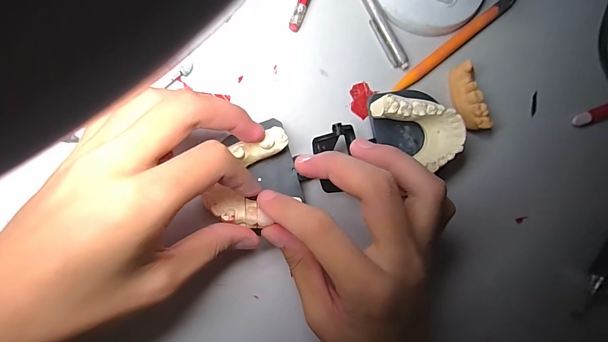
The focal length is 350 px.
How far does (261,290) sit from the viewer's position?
232 mm

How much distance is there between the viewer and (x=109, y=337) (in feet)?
0.74

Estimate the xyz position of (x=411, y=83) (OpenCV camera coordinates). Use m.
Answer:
(0.079, -0.065, 0.266)

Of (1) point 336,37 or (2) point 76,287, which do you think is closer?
(2) point 76,287

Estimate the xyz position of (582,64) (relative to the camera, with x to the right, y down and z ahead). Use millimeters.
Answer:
(222, -85, 297)

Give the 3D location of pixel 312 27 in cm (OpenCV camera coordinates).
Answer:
(0.5, -10.3, 25.6)

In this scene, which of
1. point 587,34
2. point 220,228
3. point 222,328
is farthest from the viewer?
point 587,34

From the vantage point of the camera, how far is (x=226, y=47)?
0.24m

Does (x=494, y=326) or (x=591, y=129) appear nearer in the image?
(x=494, y=326)

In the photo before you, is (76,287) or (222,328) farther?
(222,328)

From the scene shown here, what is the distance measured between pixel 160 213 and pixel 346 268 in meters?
0.09

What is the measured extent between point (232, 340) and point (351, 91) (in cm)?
19.3

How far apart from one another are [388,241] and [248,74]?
0.484 ft

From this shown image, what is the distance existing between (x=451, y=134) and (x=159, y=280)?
0.20 metres

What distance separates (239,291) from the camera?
0.23m

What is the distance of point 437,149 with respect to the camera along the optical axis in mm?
246

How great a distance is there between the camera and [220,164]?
0.538ft

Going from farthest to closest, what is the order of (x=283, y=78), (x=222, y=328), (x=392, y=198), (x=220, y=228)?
(x=283, y=78), (x=222, y=328), (x=220, y=228), (x=392, y=198)

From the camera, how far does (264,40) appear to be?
0.25 meters

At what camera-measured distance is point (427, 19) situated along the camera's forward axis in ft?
0.86

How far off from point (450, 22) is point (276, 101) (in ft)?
0.47

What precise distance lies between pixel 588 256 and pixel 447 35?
0.680 feet

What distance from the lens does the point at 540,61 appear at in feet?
0.95
